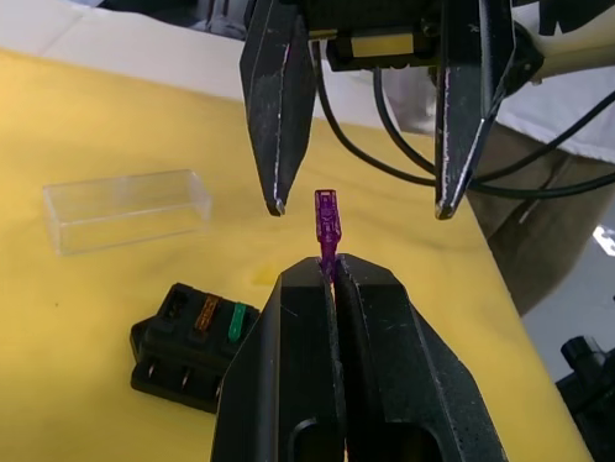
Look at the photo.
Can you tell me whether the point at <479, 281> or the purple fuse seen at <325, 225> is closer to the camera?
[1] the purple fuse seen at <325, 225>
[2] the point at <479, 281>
[1] the purple fuse seen at <325, 225>
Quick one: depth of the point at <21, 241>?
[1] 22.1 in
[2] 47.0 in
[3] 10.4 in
[3] 10.4 in
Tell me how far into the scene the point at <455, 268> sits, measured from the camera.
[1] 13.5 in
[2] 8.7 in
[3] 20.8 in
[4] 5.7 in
[1] 13.5 in
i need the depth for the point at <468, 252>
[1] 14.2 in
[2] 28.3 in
[1] 14.2 in
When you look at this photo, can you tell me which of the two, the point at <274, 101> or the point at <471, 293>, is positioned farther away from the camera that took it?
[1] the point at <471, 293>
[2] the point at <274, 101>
[1] the point at <471, 293>
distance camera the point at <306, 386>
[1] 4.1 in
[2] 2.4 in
[2] 2.4 in
